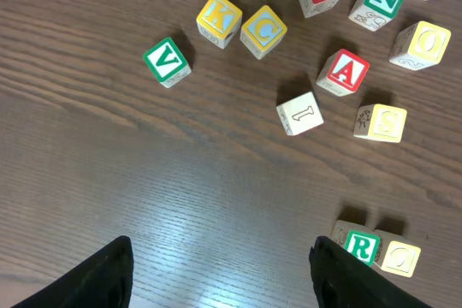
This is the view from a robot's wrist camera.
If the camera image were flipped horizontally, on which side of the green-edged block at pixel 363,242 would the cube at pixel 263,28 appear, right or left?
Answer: right
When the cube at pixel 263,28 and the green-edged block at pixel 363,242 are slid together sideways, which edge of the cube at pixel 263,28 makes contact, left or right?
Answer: right
